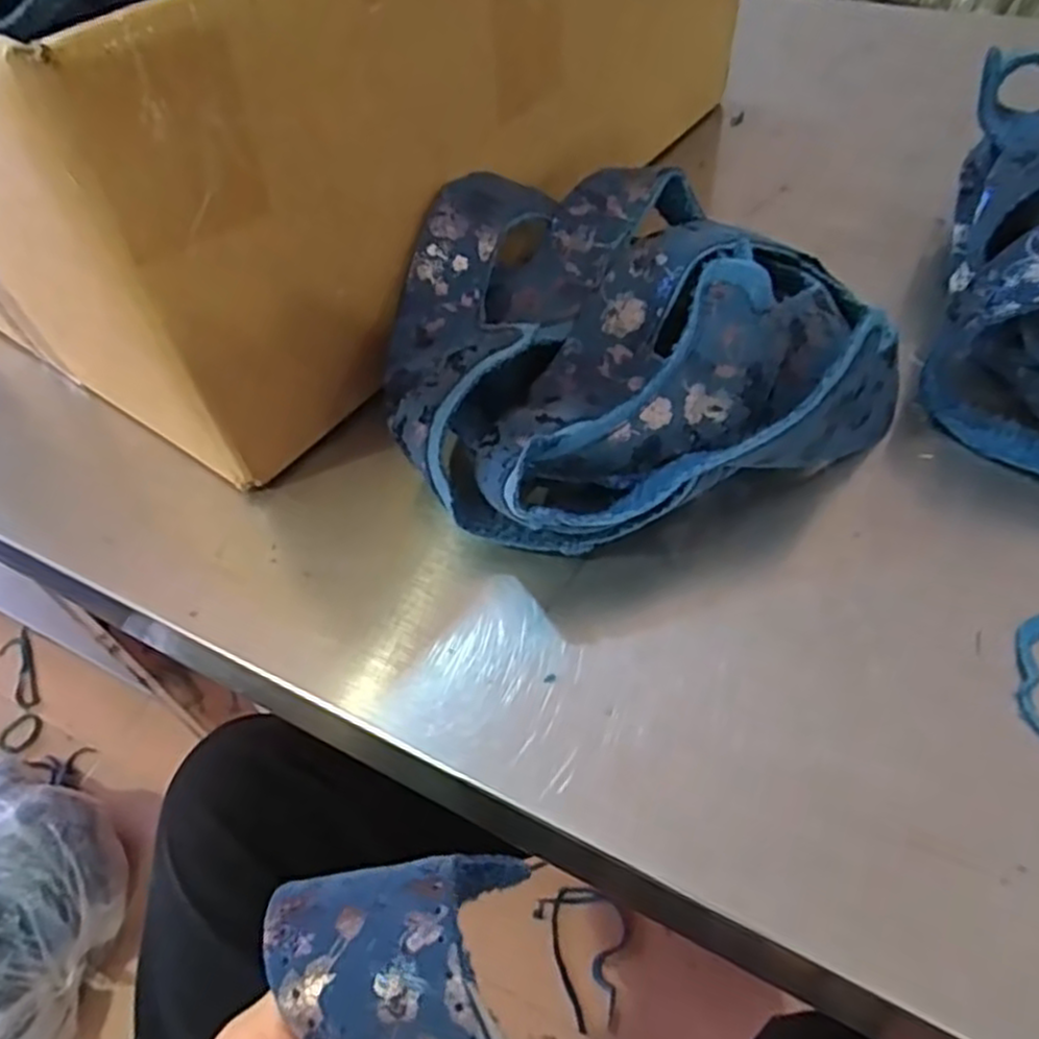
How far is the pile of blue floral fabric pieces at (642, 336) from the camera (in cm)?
37.4
